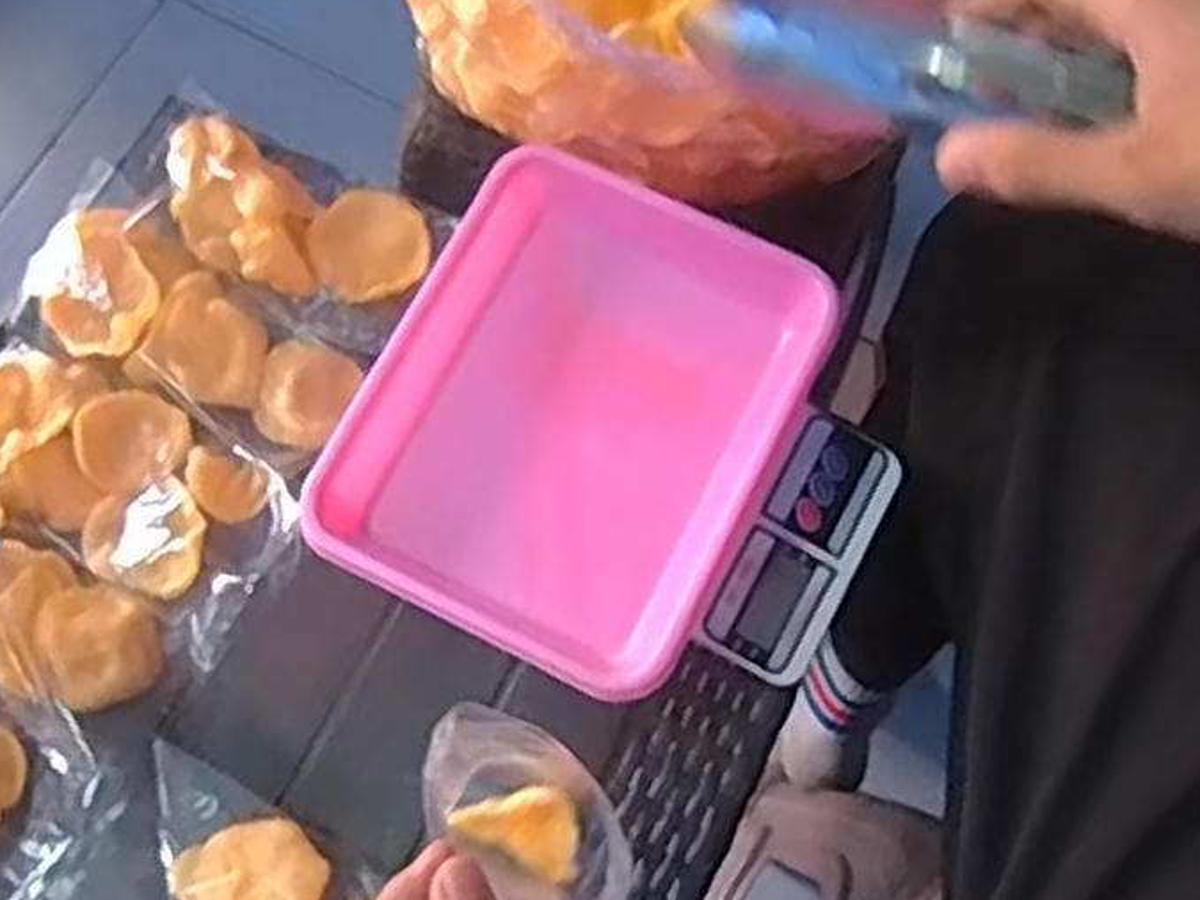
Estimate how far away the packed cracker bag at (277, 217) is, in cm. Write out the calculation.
Opposite edges: (158, 144), (418, 290)
True span ≈ 15.4 cm
Span in the image = √((418 - 158)² + (290 - 144)²) = 298 px
Focal length ≈ 1290 px
Distance from the camera = focal length × true span / span in the image = 1290 × 15.4 / 298 = 66.7 cm
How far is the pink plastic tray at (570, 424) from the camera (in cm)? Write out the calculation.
Opposite edges: (683, 205), (468, 635)
True span ≈ 22.3 cm
Span in the image = √((683 - 468)² + (635 - 205)²) = 481 px
Distance from the camera = focal length × true span / span in the image = 1290 × 22.3 / 481 = 59.8 cm
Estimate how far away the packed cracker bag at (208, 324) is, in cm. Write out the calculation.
Opposite edges: (50, 232), (328, 433)
True span ≈ 17.2 cm
Span in the image = √((328 - 50)² + (433 - 232)²) = 343 px
Distance from the camera = focal length × true span / span in the image = 1290 × 17.2 / 343 = 64.7 cm
